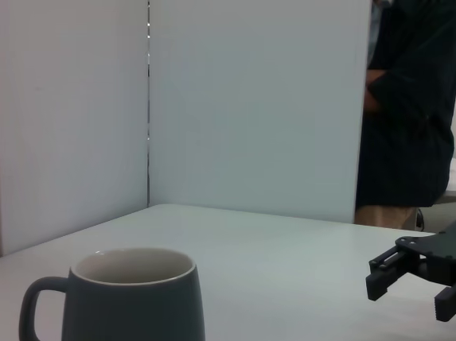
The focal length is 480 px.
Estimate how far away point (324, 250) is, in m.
0.651
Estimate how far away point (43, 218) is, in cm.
66.0
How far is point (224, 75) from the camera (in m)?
0.823
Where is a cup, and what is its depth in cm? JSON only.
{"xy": [134, 322], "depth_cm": 27.6}
